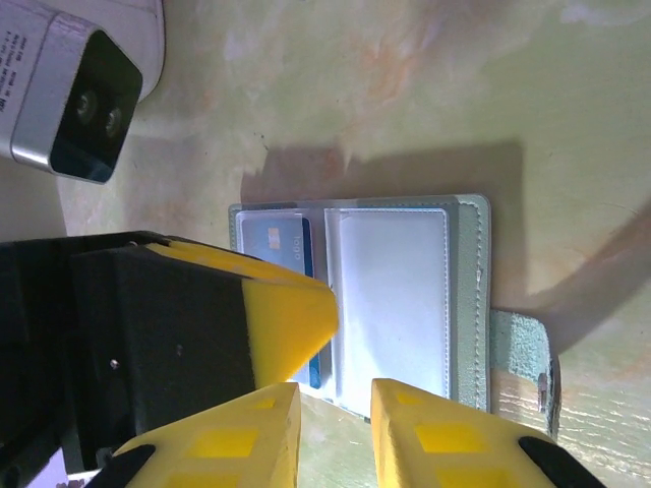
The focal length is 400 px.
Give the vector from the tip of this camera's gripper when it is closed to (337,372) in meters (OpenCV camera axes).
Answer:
(0.002, 0.025, 0.097)

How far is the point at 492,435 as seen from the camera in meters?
0.064

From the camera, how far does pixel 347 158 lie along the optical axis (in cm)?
18.2

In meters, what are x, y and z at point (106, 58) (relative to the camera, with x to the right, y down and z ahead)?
(-0.067, -0.056, 0.118)

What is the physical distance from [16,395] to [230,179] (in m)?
0.175

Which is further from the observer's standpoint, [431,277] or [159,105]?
[159,105]

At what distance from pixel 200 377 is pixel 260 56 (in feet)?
0.580

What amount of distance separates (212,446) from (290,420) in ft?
0.049

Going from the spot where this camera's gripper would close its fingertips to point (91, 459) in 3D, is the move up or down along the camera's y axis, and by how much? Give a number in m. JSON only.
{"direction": "down", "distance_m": 0.024}

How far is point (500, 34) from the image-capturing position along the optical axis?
0.425ft

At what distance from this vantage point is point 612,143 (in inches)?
4.42

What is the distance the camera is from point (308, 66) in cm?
19.2

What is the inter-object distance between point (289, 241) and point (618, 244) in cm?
13.3

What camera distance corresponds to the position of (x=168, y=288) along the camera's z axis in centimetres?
10.5

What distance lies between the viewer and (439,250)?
145mm

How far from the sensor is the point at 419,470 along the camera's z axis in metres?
0.056

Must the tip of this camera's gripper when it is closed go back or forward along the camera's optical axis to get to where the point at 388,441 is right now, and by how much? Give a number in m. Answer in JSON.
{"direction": "back", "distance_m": 0.023}

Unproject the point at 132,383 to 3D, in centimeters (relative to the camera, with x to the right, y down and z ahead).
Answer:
(-5.3, 3.8, 10.7)

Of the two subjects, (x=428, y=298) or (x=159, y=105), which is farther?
(x=159, y=105)

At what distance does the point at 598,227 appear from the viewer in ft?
0.384

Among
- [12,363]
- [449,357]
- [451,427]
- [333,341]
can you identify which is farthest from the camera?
[333,341]

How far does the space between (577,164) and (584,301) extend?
42 millimetres

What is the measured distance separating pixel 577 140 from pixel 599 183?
0.014 m

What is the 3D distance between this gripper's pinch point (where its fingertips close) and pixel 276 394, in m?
0.017

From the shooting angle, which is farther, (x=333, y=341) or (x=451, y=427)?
(x=333, y=341)

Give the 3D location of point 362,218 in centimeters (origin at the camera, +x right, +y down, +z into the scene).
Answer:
(1.5, -1.1, 16.9)

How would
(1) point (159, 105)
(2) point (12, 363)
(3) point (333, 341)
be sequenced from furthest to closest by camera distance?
(1) point (159, 105), (3) point (333, 341), (2) point (12, 363)
